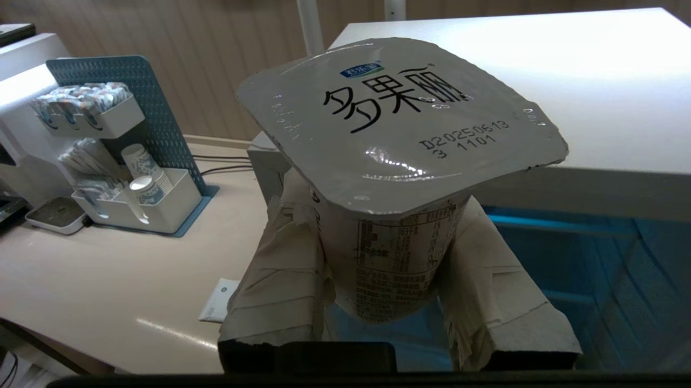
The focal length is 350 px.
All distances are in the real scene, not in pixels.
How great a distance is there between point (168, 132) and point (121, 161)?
24.7 centimetres

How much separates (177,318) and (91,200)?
0.443m

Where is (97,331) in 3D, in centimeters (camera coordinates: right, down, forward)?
(-50.8, 28.2, 71.3)

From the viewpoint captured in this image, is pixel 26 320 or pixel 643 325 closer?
pixel 643 325

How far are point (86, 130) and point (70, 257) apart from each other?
342 mm

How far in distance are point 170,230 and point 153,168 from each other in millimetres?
165

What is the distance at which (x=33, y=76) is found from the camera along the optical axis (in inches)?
34.83

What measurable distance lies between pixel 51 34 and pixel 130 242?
704 millimetres

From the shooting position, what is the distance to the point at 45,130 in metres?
0.868

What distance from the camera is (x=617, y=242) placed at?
36.5 centimetres

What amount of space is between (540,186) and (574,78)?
0.138 metres

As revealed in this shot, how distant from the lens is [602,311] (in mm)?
389

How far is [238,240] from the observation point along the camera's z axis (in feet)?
2.826

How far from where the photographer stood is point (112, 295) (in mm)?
779

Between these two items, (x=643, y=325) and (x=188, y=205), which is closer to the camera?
(x=643, y=325)

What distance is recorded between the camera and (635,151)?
21.6cm

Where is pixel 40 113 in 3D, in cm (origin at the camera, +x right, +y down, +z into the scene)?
(-71.3, -19.0, 81.3)

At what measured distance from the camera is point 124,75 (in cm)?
79.1

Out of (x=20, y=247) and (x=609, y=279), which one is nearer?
(x=609, y=279)

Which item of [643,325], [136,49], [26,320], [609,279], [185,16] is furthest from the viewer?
[136,49]

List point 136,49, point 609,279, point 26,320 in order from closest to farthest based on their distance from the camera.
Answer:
point 609,279 < point 26,320 < point 136,49

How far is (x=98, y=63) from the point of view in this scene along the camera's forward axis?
0.798 meters

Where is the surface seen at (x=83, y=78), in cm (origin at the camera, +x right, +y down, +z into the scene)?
(-63.3, -28.0, 84.0)
